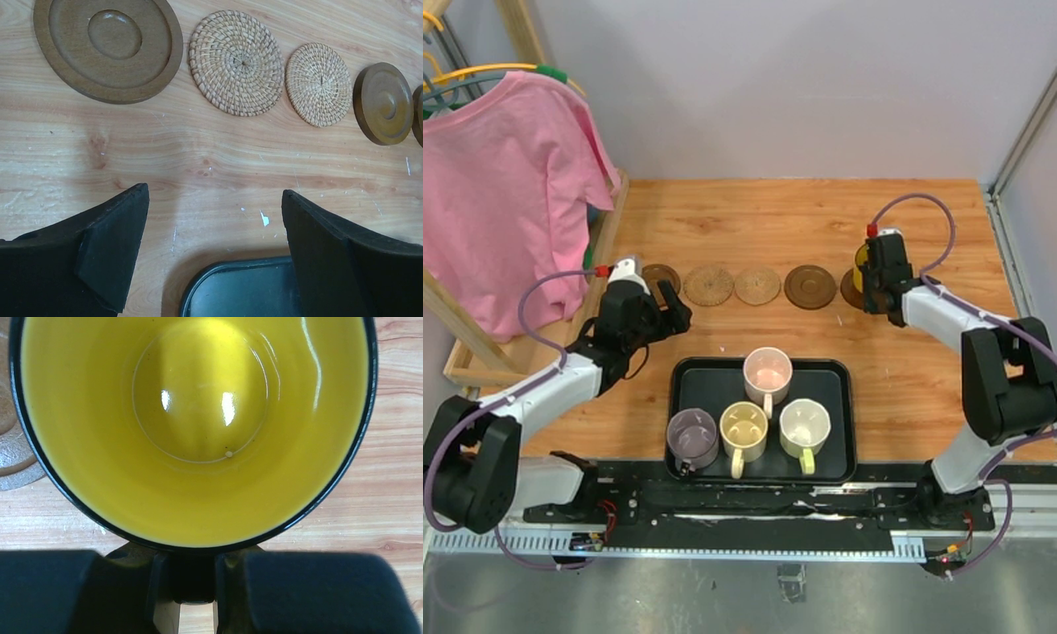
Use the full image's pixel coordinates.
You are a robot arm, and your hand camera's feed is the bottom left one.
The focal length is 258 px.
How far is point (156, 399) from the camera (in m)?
0.146
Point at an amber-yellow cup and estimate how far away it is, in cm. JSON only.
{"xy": [198, 416], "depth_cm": 14.9}
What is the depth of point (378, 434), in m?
0.194
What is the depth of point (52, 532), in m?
0.180
